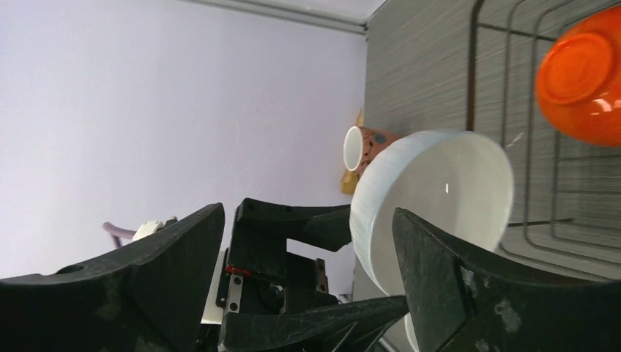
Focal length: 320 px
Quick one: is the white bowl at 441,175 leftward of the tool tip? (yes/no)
No

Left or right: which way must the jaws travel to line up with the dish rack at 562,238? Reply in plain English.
Going by the photo, right.

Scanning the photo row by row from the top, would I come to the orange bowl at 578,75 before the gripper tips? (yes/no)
Yes.

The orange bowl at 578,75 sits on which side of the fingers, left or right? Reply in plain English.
The answer is right.

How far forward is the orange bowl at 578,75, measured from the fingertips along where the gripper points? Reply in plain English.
5.2 in or so.

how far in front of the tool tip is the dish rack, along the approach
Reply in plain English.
2.9 in from the fingertips.

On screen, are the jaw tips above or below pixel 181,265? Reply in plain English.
The jaw tips appear above pixel 181,265 in the image.

